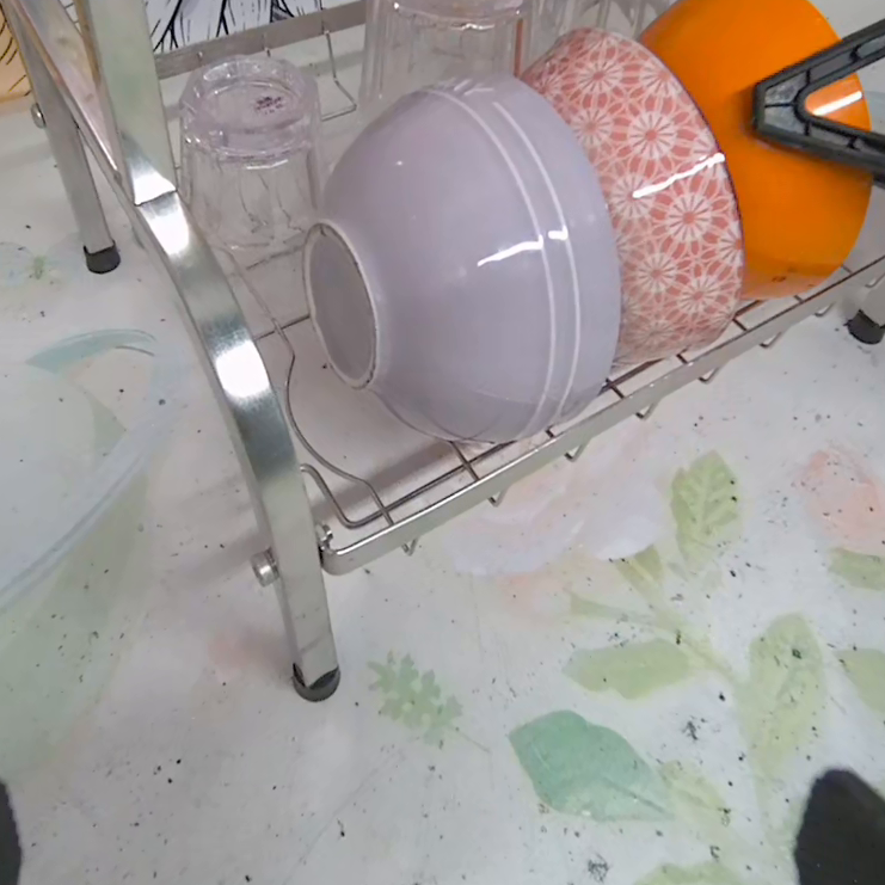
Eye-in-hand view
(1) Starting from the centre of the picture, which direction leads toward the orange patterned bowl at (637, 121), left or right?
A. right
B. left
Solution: A. right
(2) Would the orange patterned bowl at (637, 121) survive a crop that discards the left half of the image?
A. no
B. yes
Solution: B. yes
